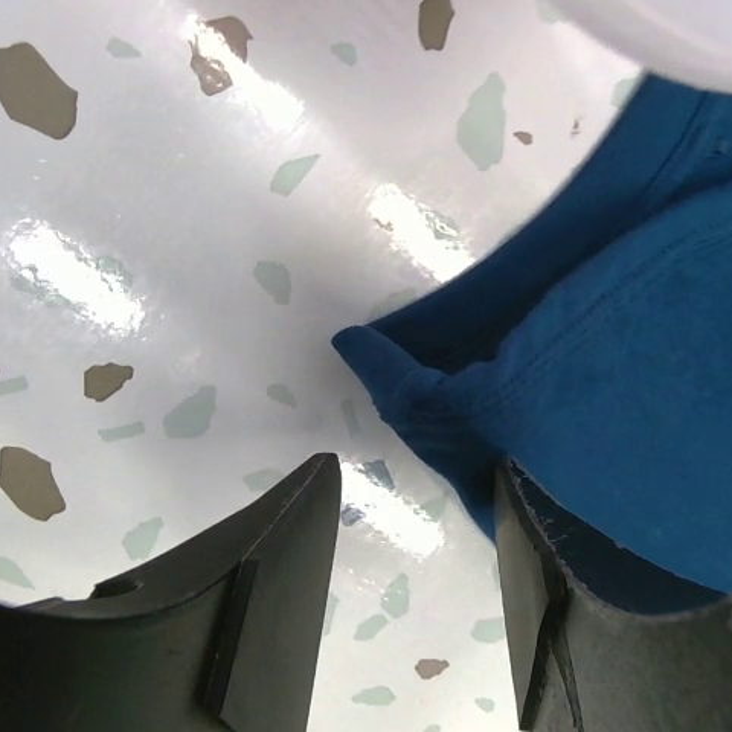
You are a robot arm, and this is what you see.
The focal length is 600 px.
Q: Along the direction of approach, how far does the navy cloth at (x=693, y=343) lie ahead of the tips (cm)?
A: 4.4 cm
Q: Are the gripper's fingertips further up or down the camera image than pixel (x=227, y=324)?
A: Down
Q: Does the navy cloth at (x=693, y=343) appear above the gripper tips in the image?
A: Yep
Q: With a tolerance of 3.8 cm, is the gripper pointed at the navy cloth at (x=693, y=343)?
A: Nope
